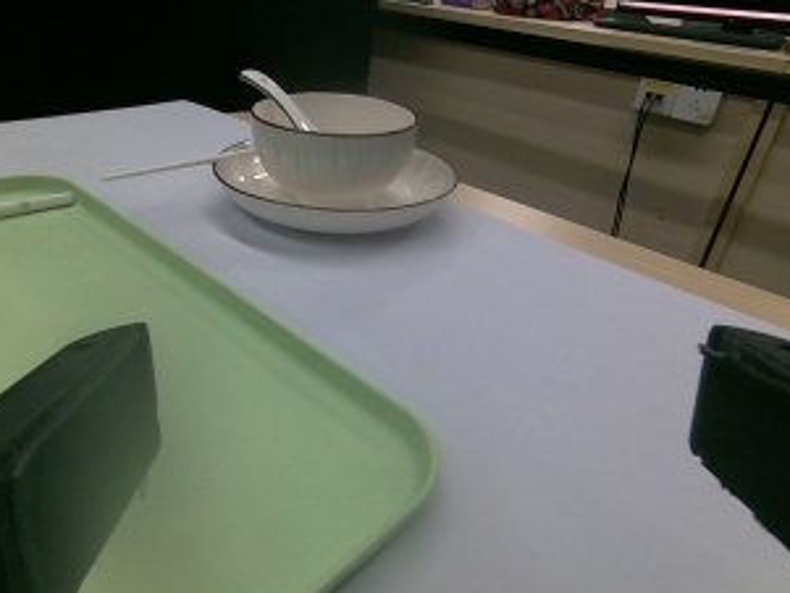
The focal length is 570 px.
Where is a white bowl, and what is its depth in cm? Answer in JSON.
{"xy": [339, 161], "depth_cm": 36.0}
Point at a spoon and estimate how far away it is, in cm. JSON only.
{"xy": [255, 77], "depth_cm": 41.6}
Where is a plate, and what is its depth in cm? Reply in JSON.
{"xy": [423, 182], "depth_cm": 42.8}
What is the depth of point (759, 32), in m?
1.232
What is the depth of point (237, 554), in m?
0.179
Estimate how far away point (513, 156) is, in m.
1.594
